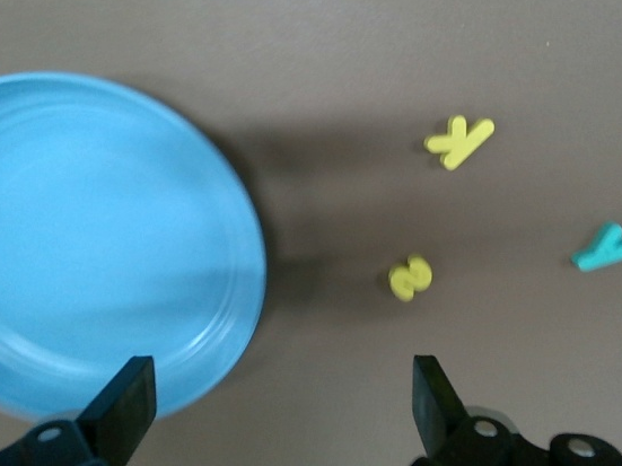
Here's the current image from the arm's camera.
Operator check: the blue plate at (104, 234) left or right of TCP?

left

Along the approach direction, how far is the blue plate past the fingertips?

about 7.7 cm

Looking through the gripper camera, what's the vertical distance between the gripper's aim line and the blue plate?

up 3.7 cm

